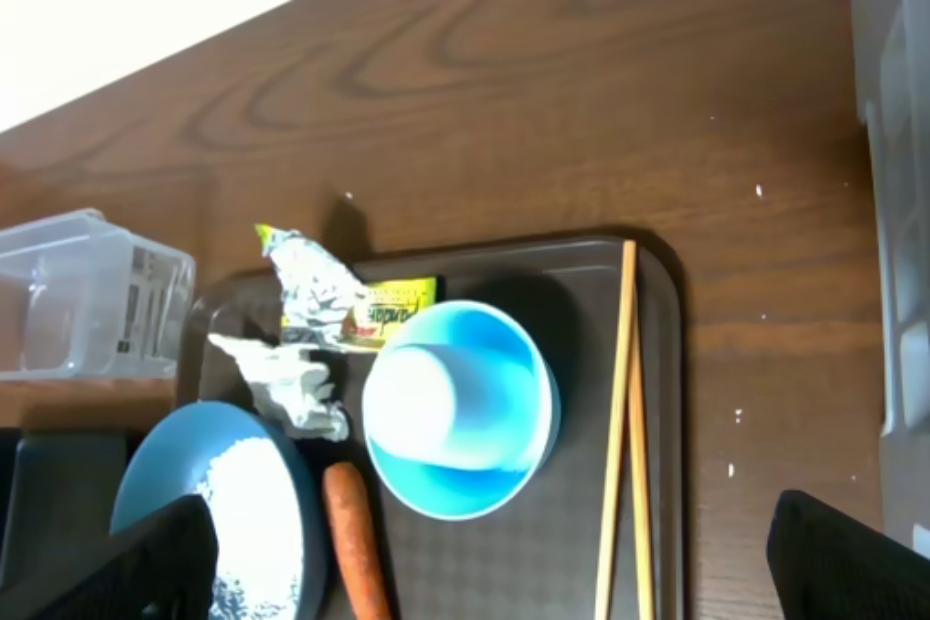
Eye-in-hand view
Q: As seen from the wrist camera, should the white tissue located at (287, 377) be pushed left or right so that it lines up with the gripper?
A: right
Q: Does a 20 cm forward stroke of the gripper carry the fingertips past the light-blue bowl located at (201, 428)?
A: no
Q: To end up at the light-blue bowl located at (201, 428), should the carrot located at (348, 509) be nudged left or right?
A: left
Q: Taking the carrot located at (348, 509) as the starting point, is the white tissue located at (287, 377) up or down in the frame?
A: up
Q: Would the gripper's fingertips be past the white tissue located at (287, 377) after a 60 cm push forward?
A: yes
